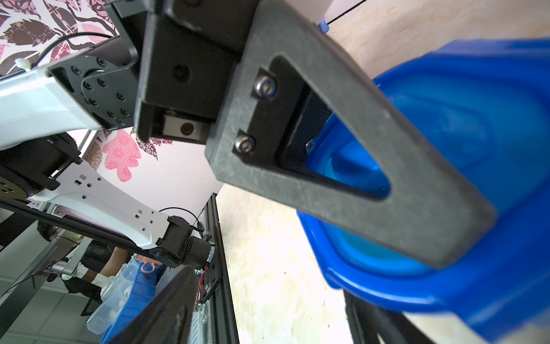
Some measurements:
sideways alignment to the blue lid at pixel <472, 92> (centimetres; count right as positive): 6.4
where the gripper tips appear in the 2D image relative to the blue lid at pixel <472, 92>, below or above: below
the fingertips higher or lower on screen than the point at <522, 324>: higher
